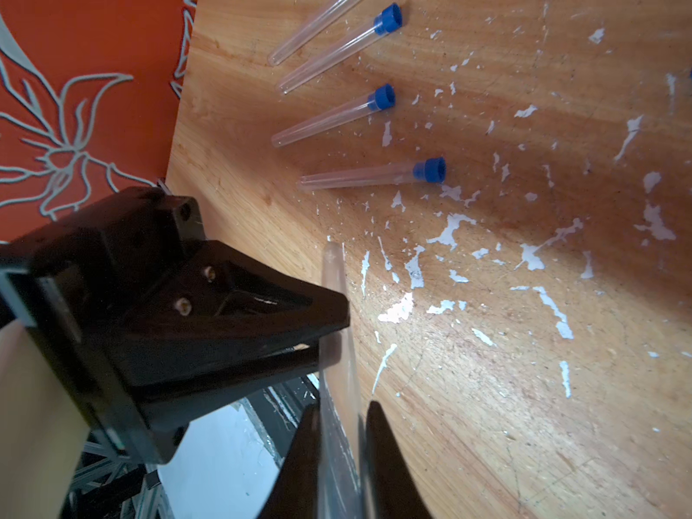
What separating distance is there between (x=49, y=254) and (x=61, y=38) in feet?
1.882

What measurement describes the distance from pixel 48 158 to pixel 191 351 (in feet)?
2.072

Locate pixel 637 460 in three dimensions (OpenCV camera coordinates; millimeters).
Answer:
(149, 96, 152)

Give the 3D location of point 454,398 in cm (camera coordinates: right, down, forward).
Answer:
(7.8, 9.3, 21.1)

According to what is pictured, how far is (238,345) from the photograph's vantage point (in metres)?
0.106

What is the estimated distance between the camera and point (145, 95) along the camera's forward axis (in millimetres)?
532

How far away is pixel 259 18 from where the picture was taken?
0.363 meters

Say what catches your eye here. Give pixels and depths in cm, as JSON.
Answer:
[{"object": "bare tube", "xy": [306, 31], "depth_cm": 30.6}]

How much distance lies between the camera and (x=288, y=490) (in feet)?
0.209

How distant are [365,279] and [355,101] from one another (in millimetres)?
146

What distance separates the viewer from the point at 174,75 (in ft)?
1.781

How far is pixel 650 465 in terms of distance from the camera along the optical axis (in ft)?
0.489

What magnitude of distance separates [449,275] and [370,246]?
0.074m

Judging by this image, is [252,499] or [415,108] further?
[252,499]

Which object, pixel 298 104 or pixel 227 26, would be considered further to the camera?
pixel 227 26

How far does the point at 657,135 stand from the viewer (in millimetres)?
144

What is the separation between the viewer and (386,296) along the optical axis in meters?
0.248

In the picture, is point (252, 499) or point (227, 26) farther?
point (227, 26)
